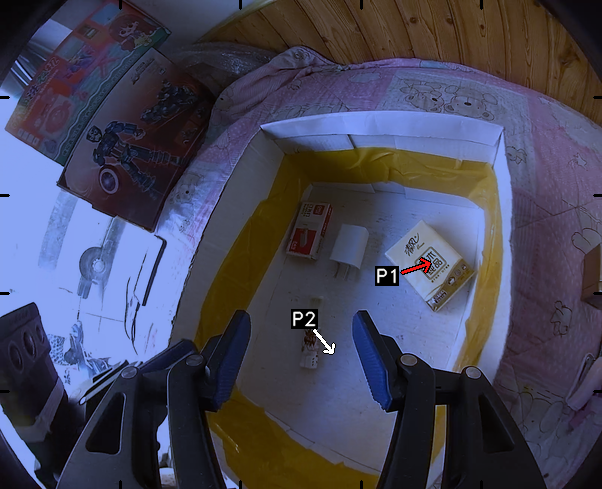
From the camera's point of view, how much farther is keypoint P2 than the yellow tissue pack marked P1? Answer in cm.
4.2

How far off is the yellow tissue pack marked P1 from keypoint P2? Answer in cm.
13.1

